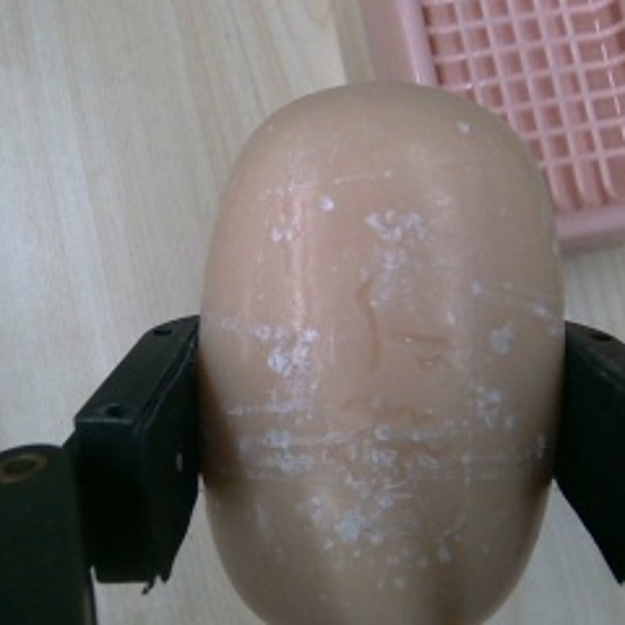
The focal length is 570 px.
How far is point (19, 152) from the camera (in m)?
0.183
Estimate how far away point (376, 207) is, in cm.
7.2
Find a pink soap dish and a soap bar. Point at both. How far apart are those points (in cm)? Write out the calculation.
Pink soap dish: at (576, 66), depth: about 17.6 cm
Soap bar: at (381, 332), depth: about 7.2 cm
Difference in the image plane: about 10.9 cm
Depth difference = 17.6 - 7.2 = 10.4 cm
Distance = sqrt(difference in the image plane^2 + depth difference^2) = sqrt(10.9^2 + 10.4^2) = 15.1 cm
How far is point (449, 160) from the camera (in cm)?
7.4
